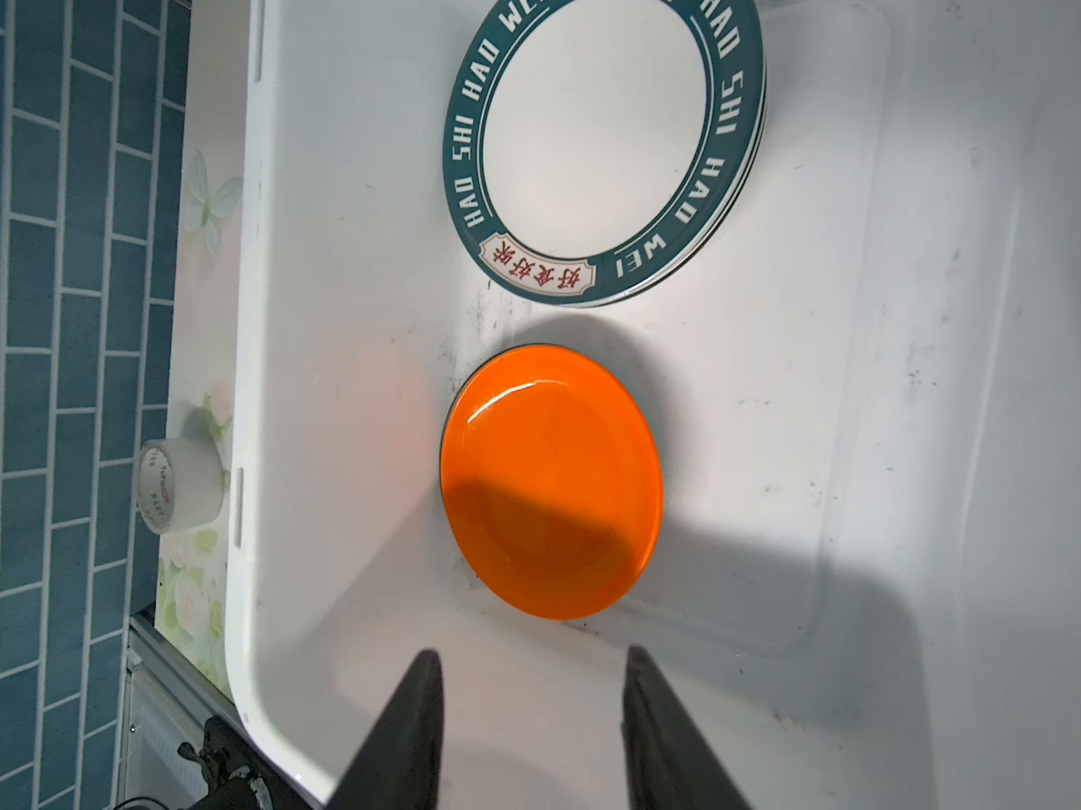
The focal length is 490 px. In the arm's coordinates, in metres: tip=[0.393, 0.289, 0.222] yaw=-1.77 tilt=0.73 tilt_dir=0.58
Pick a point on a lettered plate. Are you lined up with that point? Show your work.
Lettered plate: pixel (600, 126)
Where the gripper would land, going straight down: (717, 501)
Error right in the picture ≈ -0.052 m
Error up in the picture ≈ 0.192 m
Picture right, in the arm's axes = (cos(yaw), sin(yaw)) = (cos(-1.77), sin(-1.77)) = (-0.198, -0.980)
Picture up, in the arm's axes = (-sin(yaw), cos(yaw)) = (0.980, -0.198)
Move = error right × picture right + error up × picture up = -0.052 × (-0.198, -0.980) + 0.192 × (0.980, -0.198) = (0.198, 0.013) m
Target = tip + move = (0.393, 0.289) + (0.198, 0.013) = (0.591, 0.302) m
Distance to move = √(0.198² + 0.013²) = 0.198 m
Lined up (within 0.02 m)? 0.198 ≥ 0.02, so no
